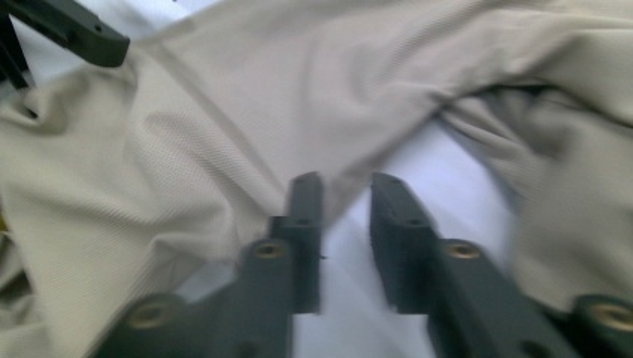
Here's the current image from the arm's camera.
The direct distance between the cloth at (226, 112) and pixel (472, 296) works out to 136 millimeters.
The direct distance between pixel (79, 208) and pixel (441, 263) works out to 112 millimeters.
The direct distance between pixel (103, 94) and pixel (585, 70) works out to 196 millimeters.
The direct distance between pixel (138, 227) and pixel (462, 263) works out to 91 millimeters.
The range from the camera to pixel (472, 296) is 54 millimeters.
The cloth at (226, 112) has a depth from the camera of 159 millimeters.
